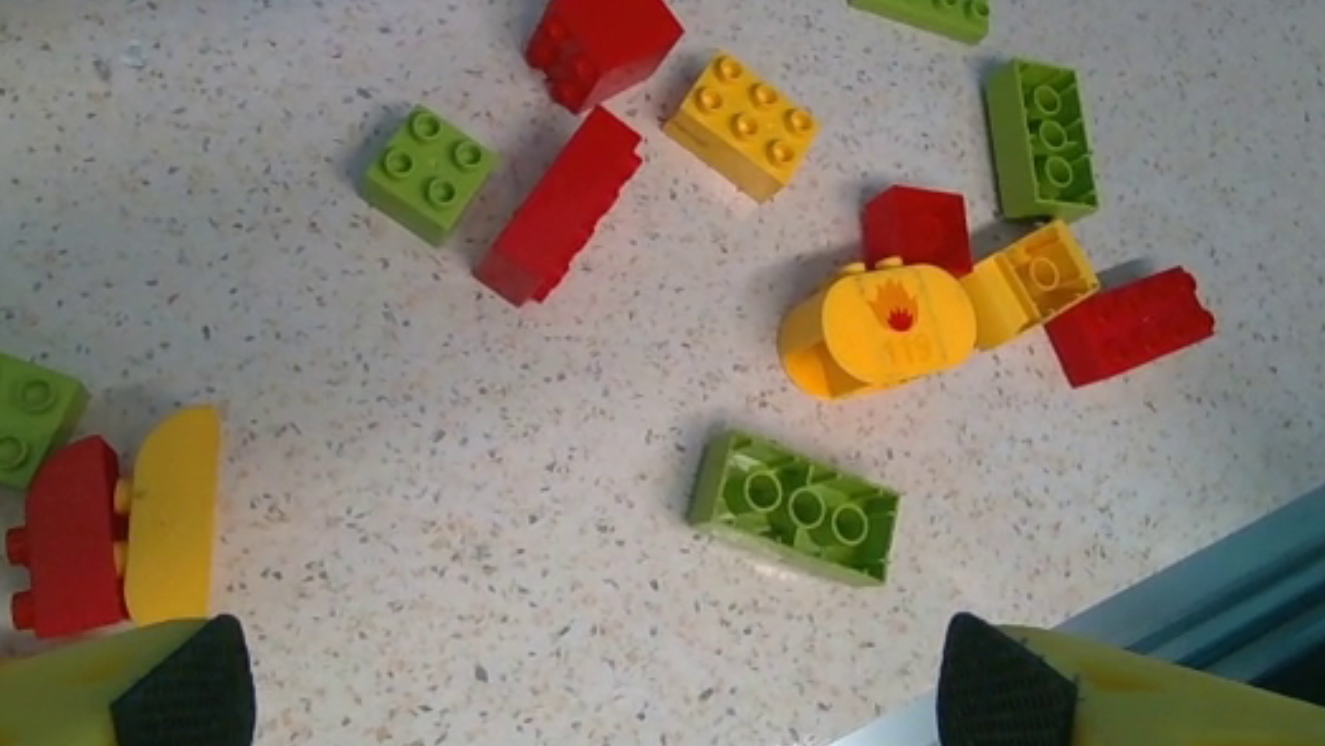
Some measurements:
Suppose the upturned green brick at (792, 507) is dragged straight away from the long red brick at (562, 203). Which way does it move in the camera's view, right or left?
A. right
B. left
=> A.
If the long red brick at (562, 203) and the upturned green brick at (792, 507) traded places in a tray, with the long red brick at (562, 203) moving to where the upturned green brick at (792, 507) is, which way in the image would the long red brick at (562, 203) move, left or right?
A. right
B. left
=> A.
